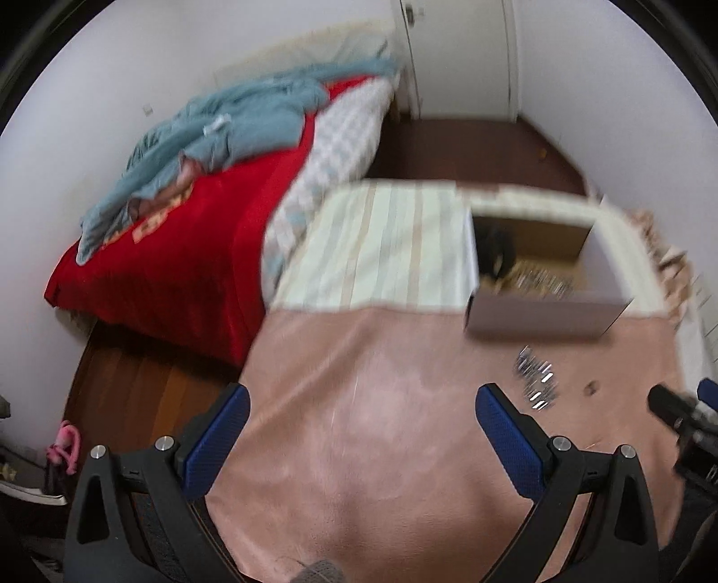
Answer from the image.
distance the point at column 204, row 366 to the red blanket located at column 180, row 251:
59 centimeters
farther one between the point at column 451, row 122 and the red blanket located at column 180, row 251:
The point at column 451, row 122
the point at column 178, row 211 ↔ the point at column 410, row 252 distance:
51 centimeters
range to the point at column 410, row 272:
33 centimeters
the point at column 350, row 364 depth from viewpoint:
28 centimeters
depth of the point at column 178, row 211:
49 centimeters
